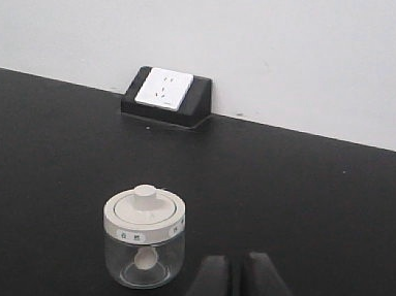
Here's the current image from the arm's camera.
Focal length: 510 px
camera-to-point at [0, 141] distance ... 32.3 in.
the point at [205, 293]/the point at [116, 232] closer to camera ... The point at [205, 293].
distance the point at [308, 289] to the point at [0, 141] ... 21.3 in.
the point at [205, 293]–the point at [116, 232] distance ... 15.6 in.
